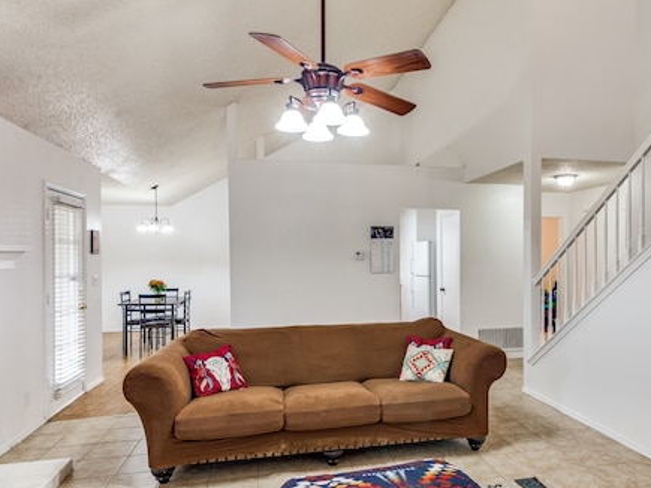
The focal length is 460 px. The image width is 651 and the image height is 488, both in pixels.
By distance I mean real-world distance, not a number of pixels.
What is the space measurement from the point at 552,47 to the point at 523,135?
0.86 metres

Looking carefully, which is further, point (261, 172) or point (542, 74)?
point (261, 172)

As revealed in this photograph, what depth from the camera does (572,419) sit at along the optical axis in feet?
11.7

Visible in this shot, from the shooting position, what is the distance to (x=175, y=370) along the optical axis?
3.05 m

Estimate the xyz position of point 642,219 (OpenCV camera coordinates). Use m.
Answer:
(2.33, -0.18, 3.15)

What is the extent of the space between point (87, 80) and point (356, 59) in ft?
11.9

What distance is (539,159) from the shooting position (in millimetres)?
4285

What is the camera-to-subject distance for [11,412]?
11.8 ft

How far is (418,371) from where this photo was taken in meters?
3.38

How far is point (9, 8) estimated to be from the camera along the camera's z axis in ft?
8.01

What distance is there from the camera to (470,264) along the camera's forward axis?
5832 millimetres

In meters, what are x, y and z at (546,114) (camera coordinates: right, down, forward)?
(2.15, -1.25, 4.30)

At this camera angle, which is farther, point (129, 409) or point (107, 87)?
point (129, 409)

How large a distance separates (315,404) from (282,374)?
621mm

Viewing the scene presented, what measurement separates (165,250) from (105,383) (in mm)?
4255

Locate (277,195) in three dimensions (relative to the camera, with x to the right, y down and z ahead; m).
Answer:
(-0.54, -0.56, 5.57)

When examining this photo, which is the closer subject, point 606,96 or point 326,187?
point 606,96

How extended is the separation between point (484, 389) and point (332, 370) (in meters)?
1.16

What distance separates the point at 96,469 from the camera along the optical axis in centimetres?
313

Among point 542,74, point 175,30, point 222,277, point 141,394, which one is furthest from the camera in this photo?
point 222,277

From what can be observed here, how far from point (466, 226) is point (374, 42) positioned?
2.59 meters

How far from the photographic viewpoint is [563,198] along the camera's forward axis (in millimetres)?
6857

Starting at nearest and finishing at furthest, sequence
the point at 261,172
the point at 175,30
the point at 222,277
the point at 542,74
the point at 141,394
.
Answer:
the point at 141,394 < the point at 175,30 < the point at 542,74 < the point at 261,172 < the point at 222,277
